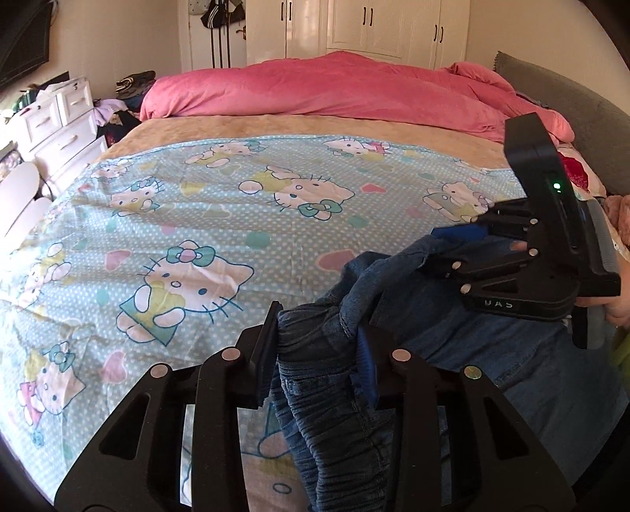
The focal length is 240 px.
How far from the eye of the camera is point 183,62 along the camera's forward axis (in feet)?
6.71

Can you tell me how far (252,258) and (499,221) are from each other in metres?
0.22

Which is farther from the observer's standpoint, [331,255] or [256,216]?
[256,216]

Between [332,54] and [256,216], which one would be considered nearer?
[256,216]

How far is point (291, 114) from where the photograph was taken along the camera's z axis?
0.52m

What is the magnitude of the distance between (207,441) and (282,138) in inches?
16.69

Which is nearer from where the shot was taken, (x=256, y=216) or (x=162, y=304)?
(x=162, y=304)

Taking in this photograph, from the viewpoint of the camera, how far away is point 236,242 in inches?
8.50

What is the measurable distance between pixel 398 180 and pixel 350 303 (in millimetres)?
255

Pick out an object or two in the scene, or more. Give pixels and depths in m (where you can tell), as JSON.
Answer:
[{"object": "denim pants", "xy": [331, 378]}, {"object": "wardrobe doors", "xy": [377, 28]}, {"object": "blanket", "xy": [338, 85], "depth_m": 0.507}, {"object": "sheet", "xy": [221, 221], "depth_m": 0.234}]

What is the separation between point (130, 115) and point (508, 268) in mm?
1759

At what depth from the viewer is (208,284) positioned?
0.604ft

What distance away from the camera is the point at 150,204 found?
25.1 cm

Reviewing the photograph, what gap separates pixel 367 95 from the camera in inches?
20.18

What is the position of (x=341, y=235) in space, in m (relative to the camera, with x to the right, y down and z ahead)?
(0.026, -0.015, 0.231)

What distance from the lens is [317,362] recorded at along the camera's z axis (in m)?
0.11

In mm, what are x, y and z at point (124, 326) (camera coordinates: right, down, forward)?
(-157, 62, 148)

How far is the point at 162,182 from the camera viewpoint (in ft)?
0.94
